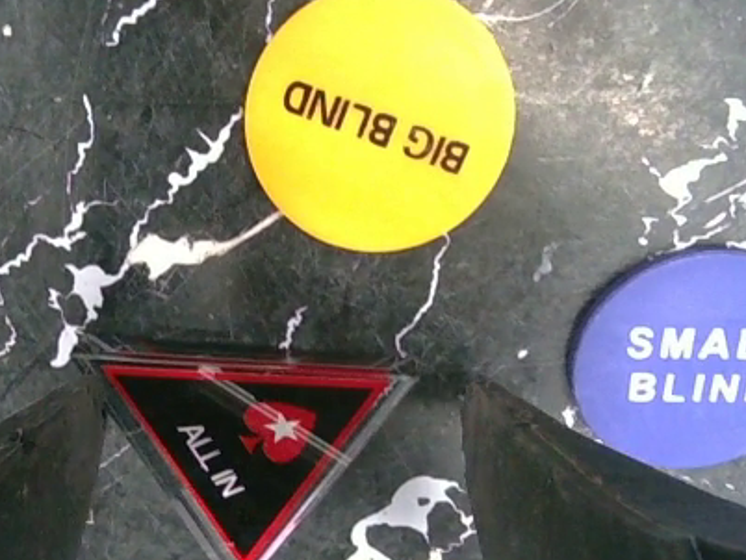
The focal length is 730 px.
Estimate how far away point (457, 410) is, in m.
0.15
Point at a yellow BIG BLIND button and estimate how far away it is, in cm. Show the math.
Pixel: (383, 101)
Opposite edges: (245, 116), (514, 116)
Size in pixels = 514 - 245 = 269 px
Real size ≈ 4.8 cm
Depth = focal length * real size / size in pixels = 730 * 4.8 / 269 = 13.0 cm
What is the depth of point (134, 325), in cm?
15.4
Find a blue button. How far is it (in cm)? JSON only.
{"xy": [700, 355], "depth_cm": 14.2}
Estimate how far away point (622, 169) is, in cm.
13.3
